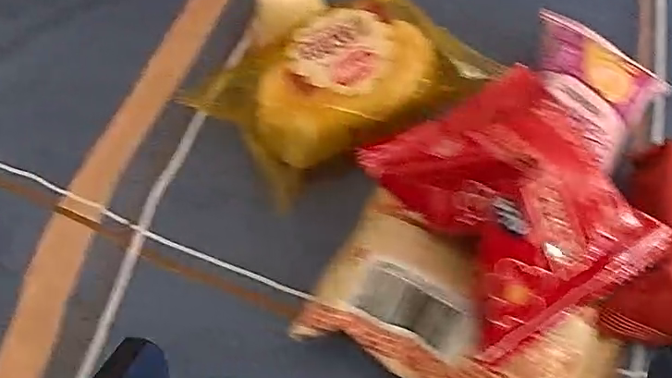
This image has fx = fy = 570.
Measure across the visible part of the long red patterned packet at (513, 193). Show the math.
Real size ≈ 7.4 cm
Opposite edges: (460, 105), (580, 305)
Size in pixels = √((580 - 460)² + (305 - 105)²) = 233 px
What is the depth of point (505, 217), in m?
0.151
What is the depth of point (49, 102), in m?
0.244
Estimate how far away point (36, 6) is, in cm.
28.2
